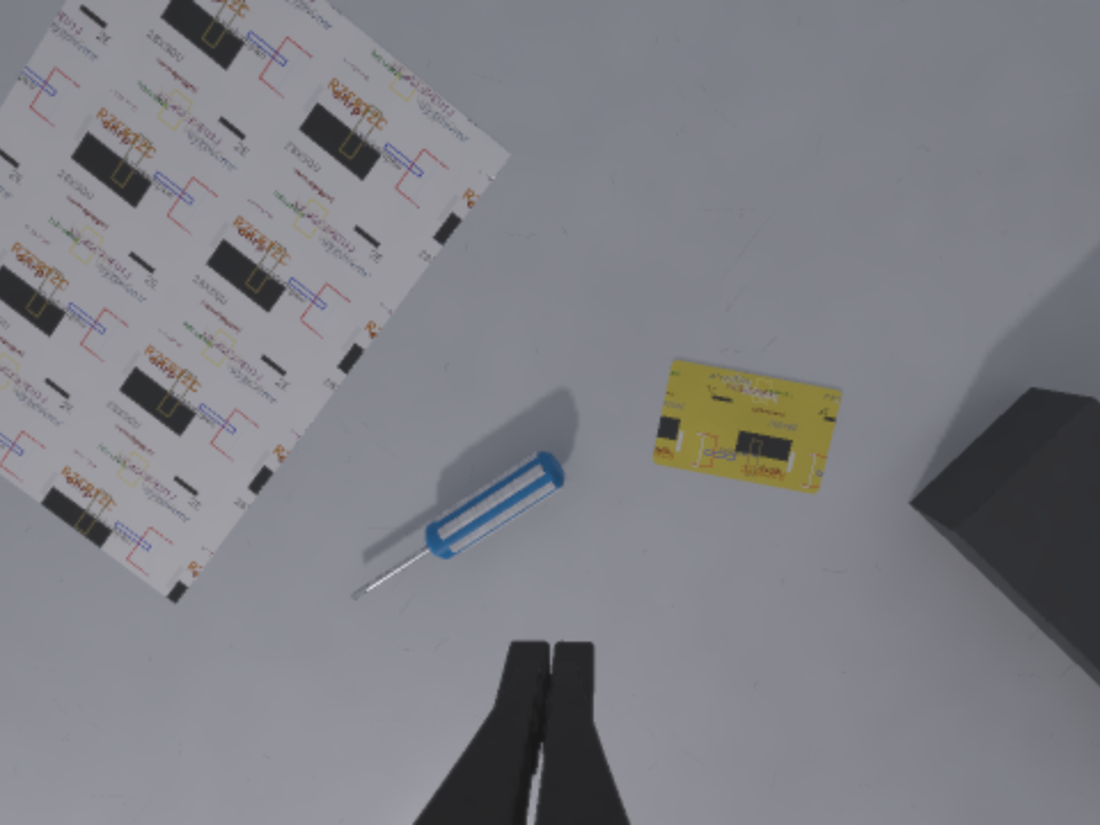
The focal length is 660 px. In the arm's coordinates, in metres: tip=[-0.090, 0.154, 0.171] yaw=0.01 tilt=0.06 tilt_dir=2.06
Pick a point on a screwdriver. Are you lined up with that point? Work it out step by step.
Screwdriver: pixel (484, 512)
Where the gripper would land: (590, 466)
Gap right in the picture ≈ -0.050 m
Gap up in the picture ≈ -0.019 m
Picture right, in the arm's axes = (cos(yaw), sin(yaw)) = (cos(0.01), sin(0.01)) = (1.000, 0.010)
Picture up, in the arm's axes = (-sin(yaw), cos(yaw)) = (-0.010, 1.000)
Move = gap right · picture right + gap up · picture up = -0.050 · (1.000, 0.010) + (-0.019) · (-0.010, 1.000) = (-0.050, -0.019) m
Target = tip + move = (-0.090, 0.154) + (-0.050, -0.019) = (-0.140, 0.135) m
Distance to move = √((-0.050)² + (-0.019)²) = 0.053 m
Lined up (within 0.02 m)? 0.053 ≥ 0.02, so no
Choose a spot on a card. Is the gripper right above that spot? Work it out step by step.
Card: pixel (745, 427)
Where the gripper would land: (590, 466)
Gap right in the picture ≈ 0.077 m
Gap up in the picture ≈ 0.022 m
Picture right, in the arm's axes = (cos(yaw), sin(yaw)) = (cos(0.01), sin(0.01)) = (1.000, 0.010)
Picture up, in the arm's axes = (-sin(yaw), cos(yaw)) = (-0.010, 1.000)
Move = gap right · picture right + gap up · picture up = 0.077 · (1.000, 0.010) + 0.022 · (-0.010, 1.000) = (0.077, 0.023) m
Target = tip + move = (-0.090, 0.154) + (0.077, 0.023) = (-0.013, 0.177) m
Distance to move = √(0.077² + 0.023²) = 0.080 m
Lined up (within 0.02 m)? 0.080 ≥ 0.02, so no
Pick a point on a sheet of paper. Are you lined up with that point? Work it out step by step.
Sheet of paper: pixel (173, 260)
Where the gripper would land: (590, 466)
Gap right in the picture ≈ -0.211 m
Gap up in the picture ≈ 0.100 m
Picture right, in the arm's axes = (cos(yaw), sin(yaw)) = (cos(0.01), sin(0.01)) = (1.000, 0.010)
Picture up, in the arm's axes = (-sin(yaw), cos(yaw)) = (-0.010, 1.000)
Move = gap right · picture right + gap up · picture up = -0.211 · (1.000, 0.010) + 0.100 · (-0.010, 1.000) = (-0.212, 0.098) m
Target = tip + move = (-0.090, 0.154) + (-0.212, 0.098) = (-0.302, 0.252) m
Distance to move = √((-0.212)² + 0.098²) = 0.234 m
Lined up (within 0.02 m)? 0.234 ≥ 0.02, so no
